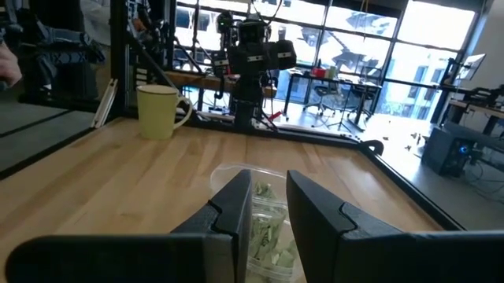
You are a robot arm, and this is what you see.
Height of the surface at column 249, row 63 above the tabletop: 21 centimetres.
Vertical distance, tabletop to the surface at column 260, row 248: 5 centimetres.
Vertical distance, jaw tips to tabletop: 19 centimetres.
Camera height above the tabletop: 25 centimetres.
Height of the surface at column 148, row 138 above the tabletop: 0 centimetres.
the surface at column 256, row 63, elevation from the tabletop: 21 centimetres.
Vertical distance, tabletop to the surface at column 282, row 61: 22 centimetres.
